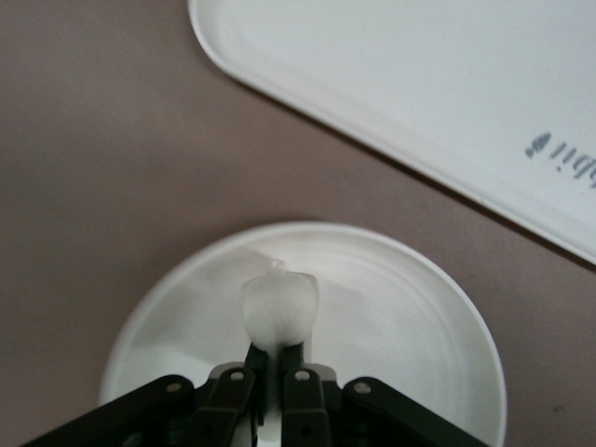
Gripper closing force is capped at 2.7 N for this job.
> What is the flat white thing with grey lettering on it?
It looks like a white tray with a raised rim and rounded corner.
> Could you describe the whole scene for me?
The view looks down on a plain brownish surface with a round white dish near the bottom and a larger white tray-like item cut off at the upper right. Dark gripper fingers reach in from the bottom edge and pinch a pale, rounded item above the dish. The picture is a little blurry and softly lit.
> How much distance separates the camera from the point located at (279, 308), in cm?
13.9
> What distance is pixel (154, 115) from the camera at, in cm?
17.8
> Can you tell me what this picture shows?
A black gripper holds a soft-looking white lump over a round white plate, with part of a white tray nearby on a brown surface.
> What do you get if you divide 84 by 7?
Dividing 84 by 7 gives 12.
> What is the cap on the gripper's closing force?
2.7 N
